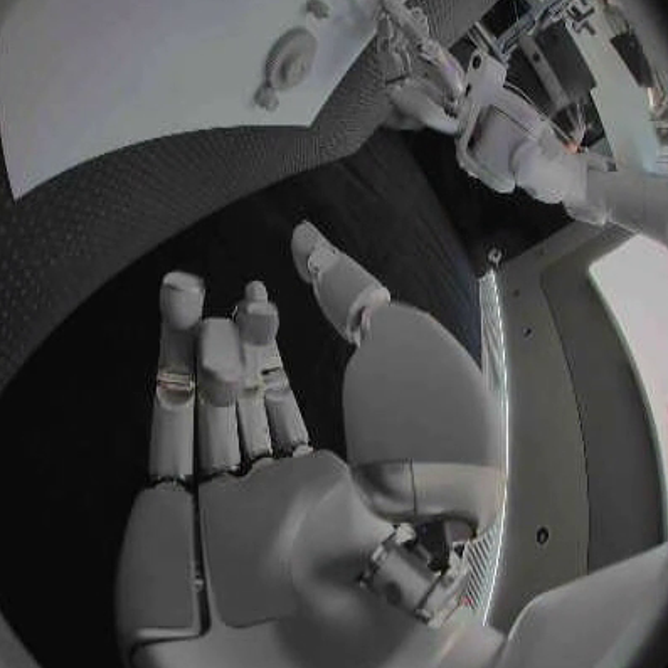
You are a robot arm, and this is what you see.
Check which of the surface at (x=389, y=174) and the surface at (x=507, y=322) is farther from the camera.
the surface at (x=507, y=322)

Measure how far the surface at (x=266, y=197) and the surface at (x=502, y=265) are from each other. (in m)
3.05 metres

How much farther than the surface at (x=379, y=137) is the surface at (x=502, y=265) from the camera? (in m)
0.80 metres

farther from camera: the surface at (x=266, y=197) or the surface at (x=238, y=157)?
the surface at (x=266, y=197)

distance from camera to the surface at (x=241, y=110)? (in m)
0.18 metres

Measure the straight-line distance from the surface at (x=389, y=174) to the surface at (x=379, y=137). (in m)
0.37 metres

